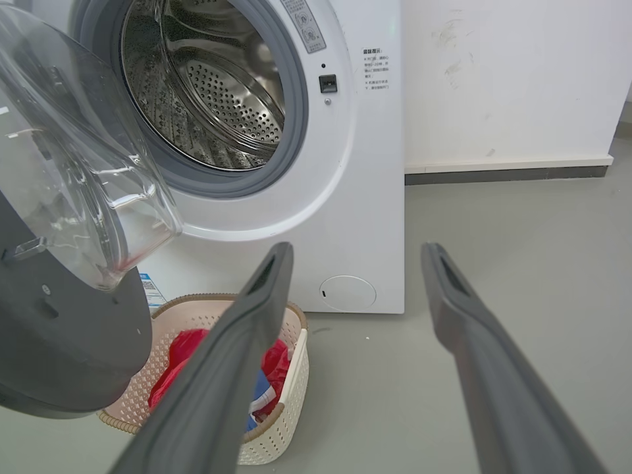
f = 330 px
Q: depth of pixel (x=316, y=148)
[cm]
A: 48
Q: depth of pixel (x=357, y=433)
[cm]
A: 53
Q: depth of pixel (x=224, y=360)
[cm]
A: 7
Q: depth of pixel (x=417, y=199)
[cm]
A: 103
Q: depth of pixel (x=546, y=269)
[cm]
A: 71
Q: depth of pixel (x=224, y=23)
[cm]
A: 73
